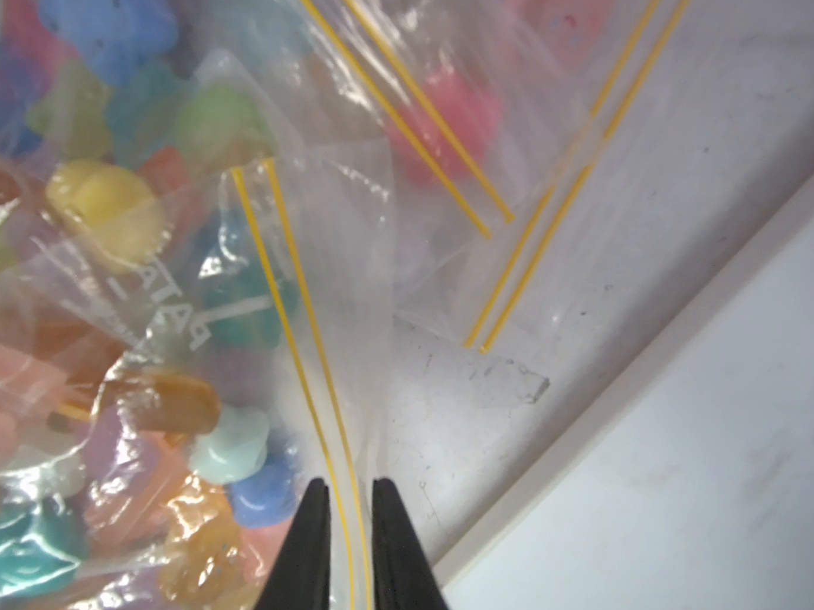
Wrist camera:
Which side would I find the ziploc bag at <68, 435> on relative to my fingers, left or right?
left
